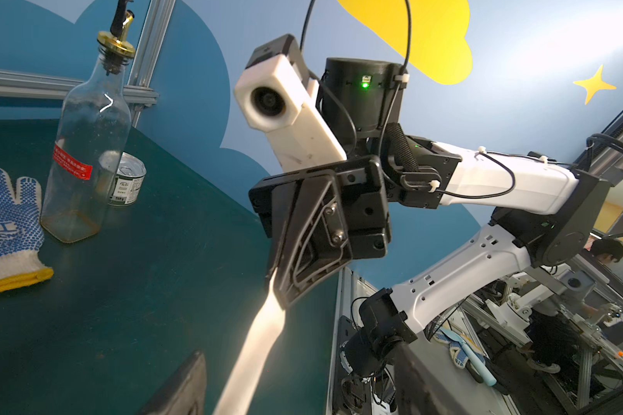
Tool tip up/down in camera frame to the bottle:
Up.
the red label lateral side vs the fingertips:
Left.
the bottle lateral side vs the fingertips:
Left.
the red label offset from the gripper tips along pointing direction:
0.231 m.
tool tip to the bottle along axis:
0.237 m.
